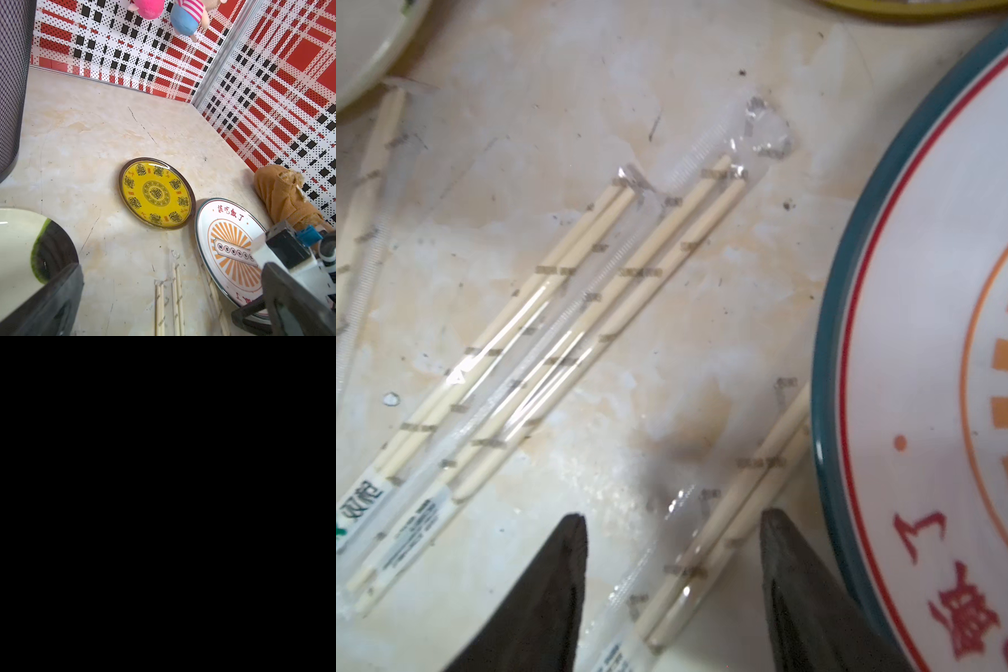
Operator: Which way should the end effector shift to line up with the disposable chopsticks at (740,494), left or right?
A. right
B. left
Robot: A
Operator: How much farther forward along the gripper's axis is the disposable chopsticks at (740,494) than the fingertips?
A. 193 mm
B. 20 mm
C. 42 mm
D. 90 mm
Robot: B
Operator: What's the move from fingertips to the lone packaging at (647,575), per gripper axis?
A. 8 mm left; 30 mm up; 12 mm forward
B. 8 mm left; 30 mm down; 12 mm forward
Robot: B
